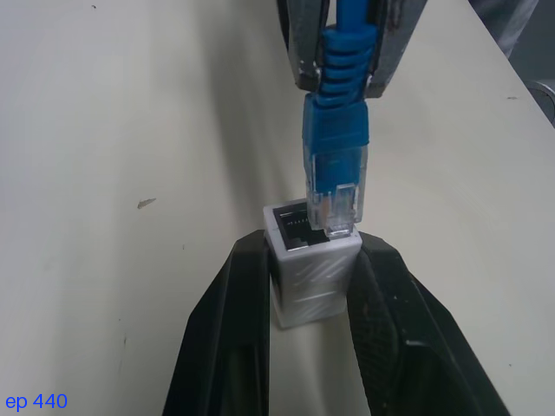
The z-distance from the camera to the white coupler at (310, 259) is 0.08 m.
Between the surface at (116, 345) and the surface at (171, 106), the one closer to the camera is the surface at (116, 345).
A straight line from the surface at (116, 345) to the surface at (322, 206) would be 0.07 m long.
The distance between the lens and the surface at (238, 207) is 0.12 m.
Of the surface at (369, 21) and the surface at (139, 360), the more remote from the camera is the surface at (139, 360).
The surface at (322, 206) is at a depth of 0.07 m.
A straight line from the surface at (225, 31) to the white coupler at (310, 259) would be 0.14 m long.
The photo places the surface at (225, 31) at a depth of 0.17 m.
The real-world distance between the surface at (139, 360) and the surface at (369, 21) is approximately 0.10 m.
